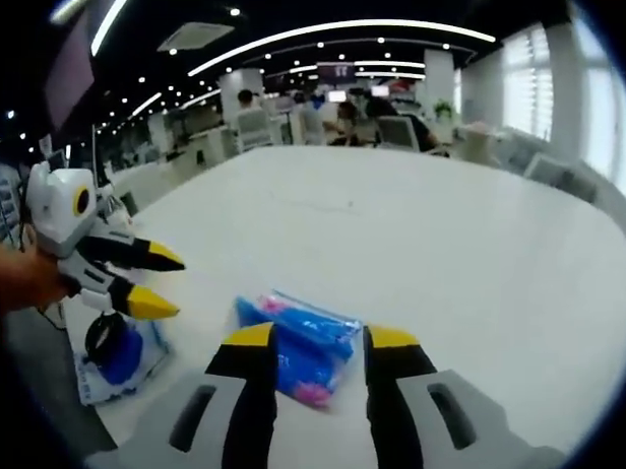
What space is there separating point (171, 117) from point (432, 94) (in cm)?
636.7

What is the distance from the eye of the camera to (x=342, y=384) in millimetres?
169

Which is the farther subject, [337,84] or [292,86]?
[292,86]

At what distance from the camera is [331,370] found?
16.8cm

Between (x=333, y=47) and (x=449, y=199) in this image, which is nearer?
(x=449, y=199)

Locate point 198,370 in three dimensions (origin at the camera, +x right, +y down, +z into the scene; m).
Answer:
(-0.129, 0.152, 0.182)

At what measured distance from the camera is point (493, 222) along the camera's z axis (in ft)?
1.15

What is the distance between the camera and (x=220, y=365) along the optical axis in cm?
6.4

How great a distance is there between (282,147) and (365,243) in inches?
36.21

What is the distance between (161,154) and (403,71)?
6374 mm

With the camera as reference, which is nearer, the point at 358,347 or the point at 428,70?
the point at 358,347

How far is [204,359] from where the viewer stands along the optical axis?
194 millimetres

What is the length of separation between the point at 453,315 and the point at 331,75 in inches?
131.79

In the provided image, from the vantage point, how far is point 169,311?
0.15 metres

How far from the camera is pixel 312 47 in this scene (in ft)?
12.27

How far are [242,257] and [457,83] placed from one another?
225.46 inches

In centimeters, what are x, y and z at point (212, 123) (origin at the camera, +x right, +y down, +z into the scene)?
(-255.4, -280.6, 452.6)

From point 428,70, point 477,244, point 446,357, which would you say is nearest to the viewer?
point 446,357

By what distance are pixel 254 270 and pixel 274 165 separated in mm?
562

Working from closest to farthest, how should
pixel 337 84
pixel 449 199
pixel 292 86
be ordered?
pixel 449 199, pixel 337 84, pixel 292 86

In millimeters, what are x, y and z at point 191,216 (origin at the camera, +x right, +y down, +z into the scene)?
(-317, -46, 499)

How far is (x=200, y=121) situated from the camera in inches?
171.67

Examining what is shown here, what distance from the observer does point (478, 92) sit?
2.79 metres
